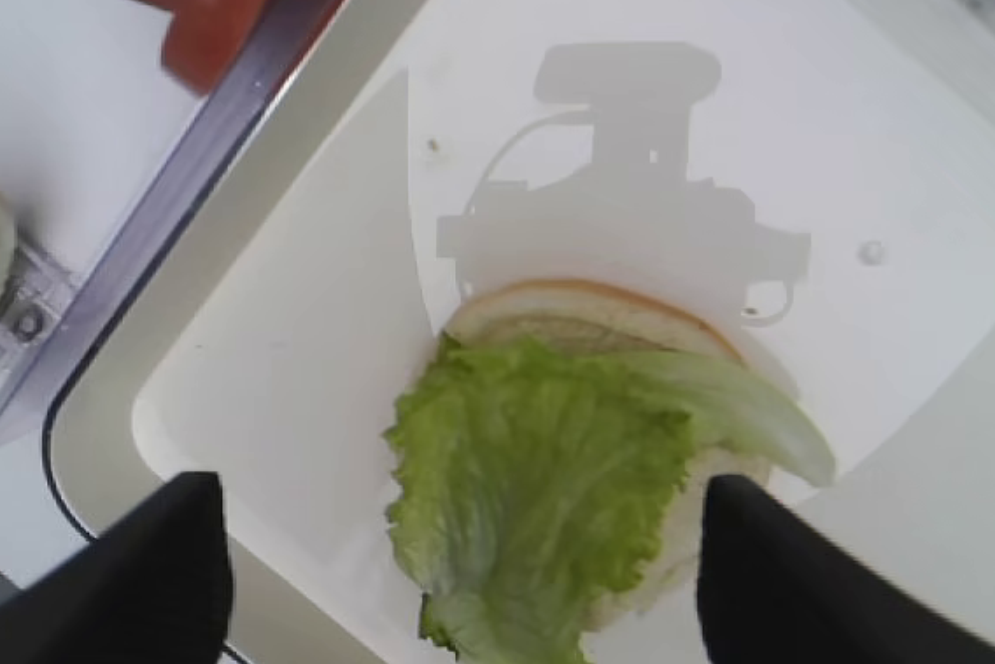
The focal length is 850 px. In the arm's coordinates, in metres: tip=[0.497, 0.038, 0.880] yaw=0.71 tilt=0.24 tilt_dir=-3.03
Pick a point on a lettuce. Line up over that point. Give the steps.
Lettuce: pixel (538, 496)
Spot straight below the gripper: (520, 390)
Offset right in the picture: about 0.005 m
Offset up in the picture: about -0.023 m
Picture right, in the arm's axes = (cos(yaw), sin(yaw)) = (cos(0.71), sin(0.71)) = (0.758, 0.652)
Picture up, in the arm's axes = (-sin(yaw), cos(yaw)) = (-0.652, 0.758)
Move = offset right * picture right + offset up * picture up = 0.005 * (0.758, 0.652) + (-0.023) * (-0.652, 0.758) = (0.019, -0.014) m
New position = tip + move = (0.497, 0.038) + (0.019, -0.014) = (0.516, 0.024) m
Length of the move = sqrt(0.019^2 + (-0.014)^2) = 0.024 m
Lined up before moving (within 0.02 m)? 0.024 >= 0.02, so no
